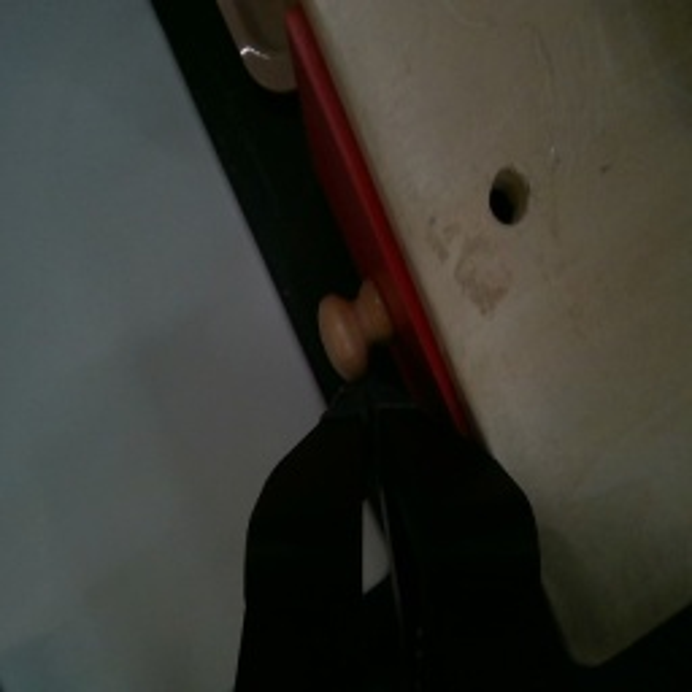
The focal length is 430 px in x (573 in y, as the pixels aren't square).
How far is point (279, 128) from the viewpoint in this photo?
0.214m

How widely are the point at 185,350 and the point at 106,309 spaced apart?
41 mm

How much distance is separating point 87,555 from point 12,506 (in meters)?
0.040

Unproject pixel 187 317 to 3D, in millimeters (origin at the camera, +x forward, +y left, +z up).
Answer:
(205, 78, 10)

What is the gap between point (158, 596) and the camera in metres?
0.201

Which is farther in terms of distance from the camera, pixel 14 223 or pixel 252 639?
pixel 14 223

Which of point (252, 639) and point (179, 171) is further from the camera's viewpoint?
point (179, 171)

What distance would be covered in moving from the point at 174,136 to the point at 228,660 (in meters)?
0.192

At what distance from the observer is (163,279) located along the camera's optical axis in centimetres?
20.5

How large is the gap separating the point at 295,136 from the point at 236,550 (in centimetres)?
15.5

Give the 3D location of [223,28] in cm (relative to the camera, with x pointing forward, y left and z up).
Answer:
(21.6, 6.4, 12.2)

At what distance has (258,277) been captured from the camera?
0.208 m

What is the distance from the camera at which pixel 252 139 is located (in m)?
0.212

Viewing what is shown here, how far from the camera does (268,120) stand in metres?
0.214

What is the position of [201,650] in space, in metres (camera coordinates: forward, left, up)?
(0.200, 0.070, -0.109)

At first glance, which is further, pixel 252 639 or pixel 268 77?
pixel 268 77

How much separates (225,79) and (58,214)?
96 millimetres

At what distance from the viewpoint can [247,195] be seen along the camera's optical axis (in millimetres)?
210

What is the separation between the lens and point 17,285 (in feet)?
0.663

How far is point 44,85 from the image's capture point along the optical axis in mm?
207

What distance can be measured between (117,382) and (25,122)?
0.346 feet
